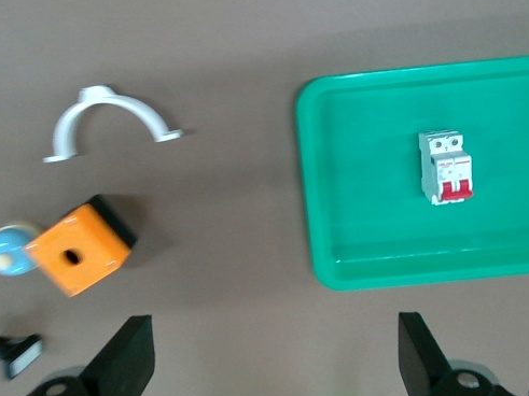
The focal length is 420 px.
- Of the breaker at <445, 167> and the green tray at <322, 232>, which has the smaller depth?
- the breaker
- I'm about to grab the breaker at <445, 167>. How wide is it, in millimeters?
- 56 mm
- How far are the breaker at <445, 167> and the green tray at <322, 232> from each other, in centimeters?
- 16.1 cm
